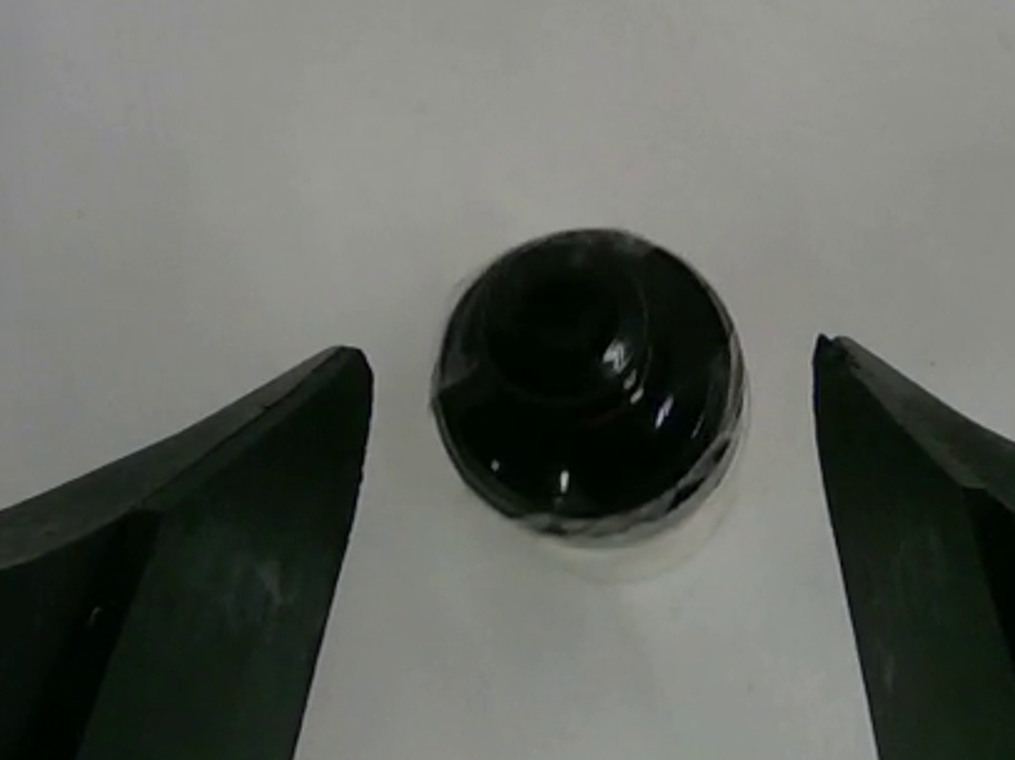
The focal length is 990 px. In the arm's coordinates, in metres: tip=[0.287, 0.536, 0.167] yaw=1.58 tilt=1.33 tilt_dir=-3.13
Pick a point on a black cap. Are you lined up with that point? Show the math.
Black cap: at (589, 365)
Going straight down, the gripper lands at: (596, 390)
Offset right in the picture ≈ -0.001 m
Offset up in the picture ≈ 0.004 m
Picture right, in the arm's axes = (cos(yaw), sin(yaw)) = (cos(1.58), sin(1.58)) = (-0.009, 1.000)
Picture up, in the arm's axes = (-sin(yaw), cos(yaw)) = (-1.000, -0.009)
Move = offset right * picture right + offset up * picture up = -0.001 * (-0.009, 1.000) + 0.004 * (-1.000, -0.009) = (-0.004, -0.001) m
Goal = tip + move = (0.287, 0.536) + (-0.004, -0.001) = (0.283, 0.535) m
Distance to move = sqrt((-0.004)^2 + (-0.001)^2) = 0.004 m
Lined up (within 0.02 m)? 0.004 < 0.02, so yes
